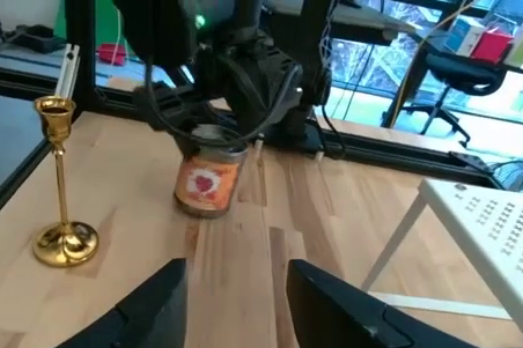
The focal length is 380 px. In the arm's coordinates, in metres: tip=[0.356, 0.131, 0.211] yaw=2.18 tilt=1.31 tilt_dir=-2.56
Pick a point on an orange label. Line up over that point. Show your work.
Orange label: pixel (205, 184)
Spot straight below the gripper: below the picture
Error right in the picture ~ 0.005 m
Error up in the picture ~ 0.297 m
Picture right, in the arm's axes = (cos(yaw), sin(yaw)) = (cos(2.18), sin(2.18)) = (-0.572, 0.820)
Picture up, in the arm's axes = (-sin(yaw), cos(yaw)) = (-0.820, -0.572)
Move = error right * picture right + error up * picture up = 0.005 * (-0.572, 0.820) + 0.297 * (-0.820, -0.572) = (-0.246, -0.166) m
Goal = tip + move = (0.356, 0.131) + (-0.246, -0.166) = (0.110, -0.035) m
Length of the move = sqrt((-0.246)**2 + (-0.166)**2) = 0.297 m
Lined up before moving (within 0.02 m)? 0.297 >= 0.02, so no
